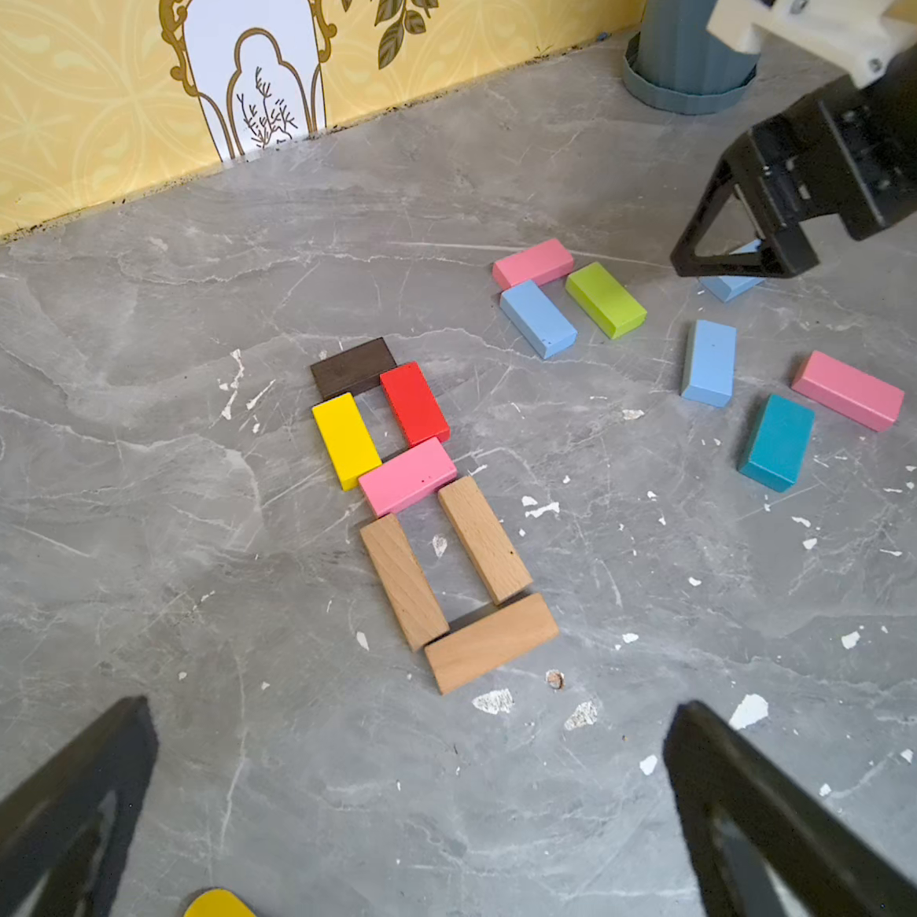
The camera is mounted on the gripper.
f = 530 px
How long is it, the teal block (millimetres)? Format: JSON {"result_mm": 61}
What depth would a depth sensor at the camera report for the teal block (millimetres)? Format: JSON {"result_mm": 345}
